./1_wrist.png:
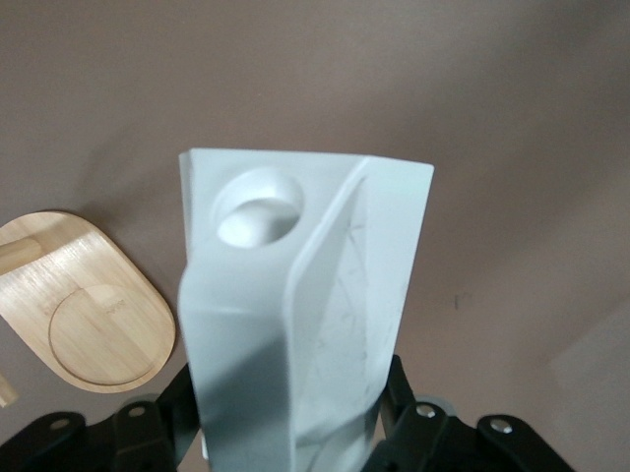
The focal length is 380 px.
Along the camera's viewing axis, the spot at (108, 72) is 0.379 m out.
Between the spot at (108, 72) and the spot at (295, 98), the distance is 0.190 m.
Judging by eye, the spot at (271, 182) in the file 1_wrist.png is 0.104 m from the camera.
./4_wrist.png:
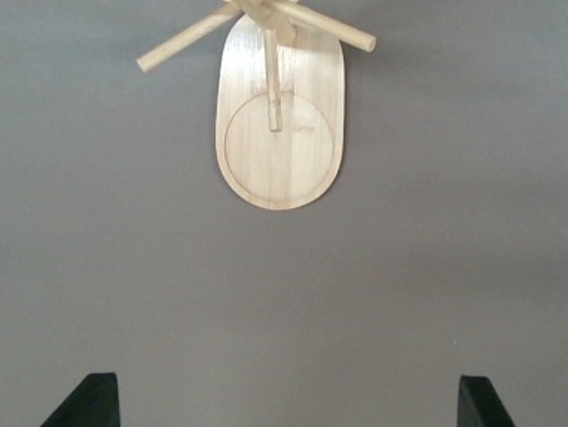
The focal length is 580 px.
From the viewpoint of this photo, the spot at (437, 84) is 0.605 m away.
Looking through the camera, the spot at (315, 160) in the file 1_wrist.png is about 0.105 m away.
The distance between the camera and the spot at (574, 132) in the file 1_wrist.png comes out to 0.498 m.
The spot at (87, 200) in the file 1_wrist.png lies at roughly 0.396 m from the camera.
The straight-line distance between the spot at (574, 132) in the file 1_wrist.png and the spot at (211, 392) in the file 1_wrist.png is 0.570 m.
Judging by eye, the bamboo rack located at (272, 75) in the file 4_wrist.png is 0.454 m from the camera.
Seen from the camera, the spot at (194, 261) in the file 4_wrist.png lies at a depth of 0.667 m.
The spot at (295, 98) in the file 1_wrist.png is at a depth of 0.420 m.
